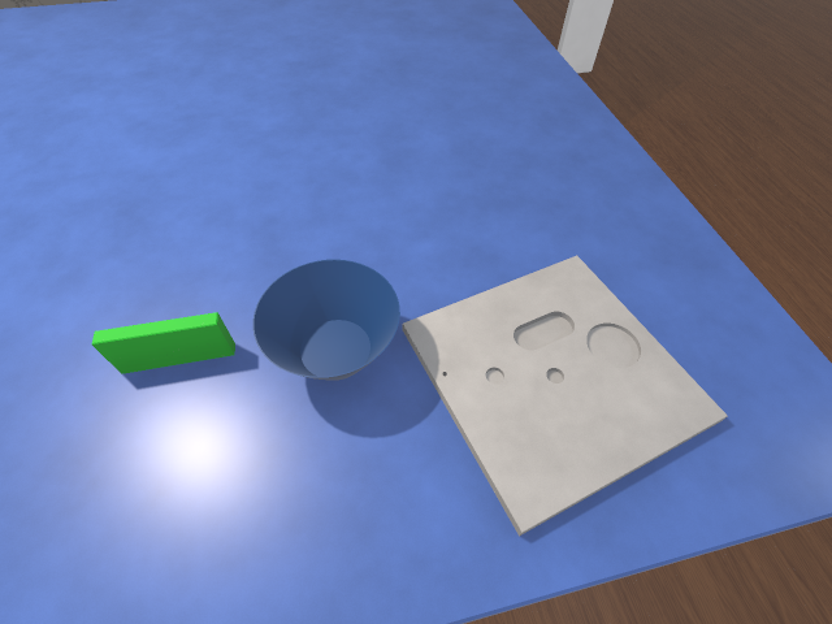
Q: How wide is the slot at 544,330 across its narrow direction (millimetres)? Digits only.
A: 27
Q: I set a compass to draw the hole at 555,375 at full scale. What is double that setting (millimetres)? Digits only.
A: 15
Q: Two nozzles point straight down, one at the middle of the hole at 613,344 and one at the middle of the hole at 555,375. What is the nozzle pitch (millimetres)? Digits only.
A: 63
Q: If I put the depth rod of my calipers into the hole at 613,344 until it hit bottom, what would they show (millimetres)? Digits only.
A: 5
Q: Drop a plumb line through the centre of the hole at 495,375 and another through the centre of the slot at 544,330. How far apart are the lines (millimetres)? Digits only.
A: 66
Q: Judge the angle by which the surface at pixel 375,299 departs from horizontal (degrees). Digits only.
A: 64
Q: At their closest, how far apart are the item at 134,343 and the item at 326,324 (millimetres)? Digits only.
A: 34
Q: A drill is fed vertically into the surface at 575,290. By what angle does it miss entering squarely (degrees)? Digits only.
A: 0
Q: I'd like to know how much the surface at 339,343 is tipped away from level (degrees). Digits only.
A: 0
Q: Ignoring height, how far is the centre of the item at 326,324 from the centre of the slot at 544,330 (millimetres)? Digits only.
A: 181
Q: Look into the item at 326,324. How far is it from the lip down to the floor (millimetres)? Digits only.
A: 51
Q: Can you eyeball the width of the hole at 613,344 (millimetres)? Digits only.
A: 45
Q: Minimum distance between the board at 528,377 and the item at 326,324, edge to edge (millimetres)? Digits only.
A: 26
